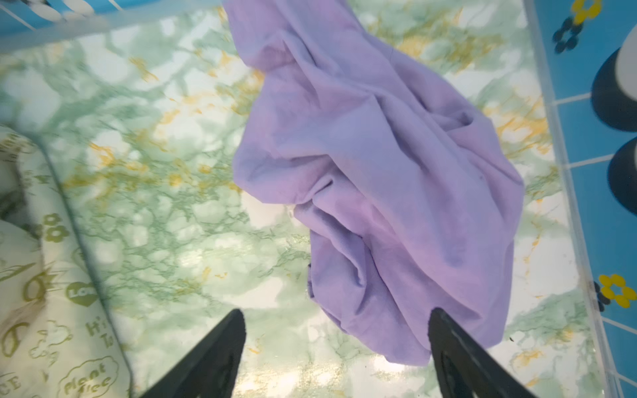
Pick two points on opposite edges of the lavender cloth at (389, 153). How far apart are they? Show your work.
Real span ≈ 19.1 cm
Edges: (294, 216), (468, 101)
Span in pixels = √((468 - 294)² + (216 - 101)²) = 209 px
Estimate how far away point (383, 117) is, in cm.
17.2
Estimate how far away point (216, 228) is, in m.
0.24
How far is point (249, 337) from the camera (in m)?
0.23
